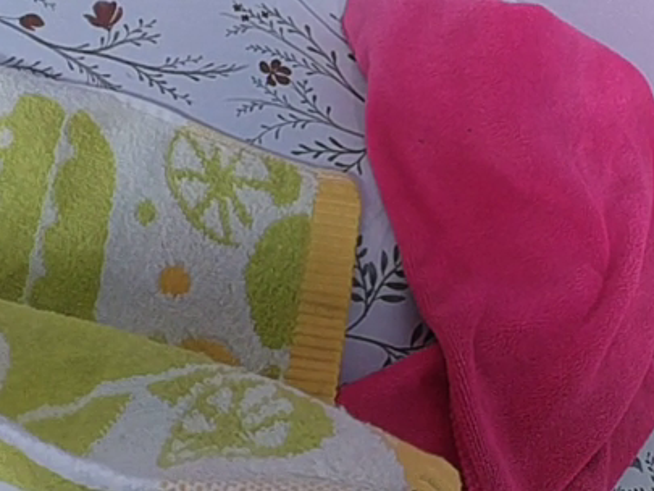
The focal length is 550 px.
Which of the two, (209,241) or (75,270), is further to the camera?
(209,241)

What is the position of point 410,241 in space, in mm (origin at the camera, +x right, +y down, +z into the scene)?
(34, -2, 224)

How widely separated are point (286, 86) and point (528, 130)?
106 mm

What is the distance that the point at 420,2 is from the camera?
0.690ft

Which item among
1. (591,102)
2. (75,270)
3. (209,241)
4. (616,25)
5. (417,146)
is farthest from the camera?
(616,25)

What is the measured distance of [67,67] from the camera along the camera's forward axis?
19.9cm

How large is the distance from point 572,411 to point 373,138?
0.144m

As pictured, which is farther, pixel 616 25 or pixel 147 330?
pixel 616 25

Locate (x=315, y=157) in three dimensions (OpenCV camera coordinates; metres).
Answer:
(-0.005, -0.037, 0.229)

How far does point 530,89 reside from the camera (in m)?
0.211

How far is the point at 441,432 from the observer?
0.202 m

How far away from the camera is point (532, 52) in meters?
0.207

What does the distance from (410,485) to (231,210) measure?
0.136 m

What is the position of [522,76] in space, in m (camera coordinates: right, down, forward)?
(0.079, -0.070, 0.209)

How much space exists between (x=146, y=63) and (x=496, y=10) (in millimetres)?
144

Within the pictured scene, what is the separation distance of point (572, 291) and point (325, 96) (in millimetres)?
138

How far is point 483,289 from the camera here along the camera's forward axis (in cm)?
21.6

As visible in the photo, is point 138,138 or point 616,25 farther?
point 616,25

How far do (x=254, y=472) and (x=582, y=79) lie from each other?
238mm

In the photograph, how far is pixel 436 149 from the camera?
0.223m

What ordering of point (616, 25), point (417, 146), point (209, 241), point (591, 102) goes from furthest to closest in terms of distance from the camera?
1. point (616, 25)
2. point (591, 102)
3. point (417, 146)
4. point (209, 241)

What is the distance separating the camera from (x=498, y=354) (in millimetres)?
209

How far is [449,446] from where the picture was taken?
0.201 m
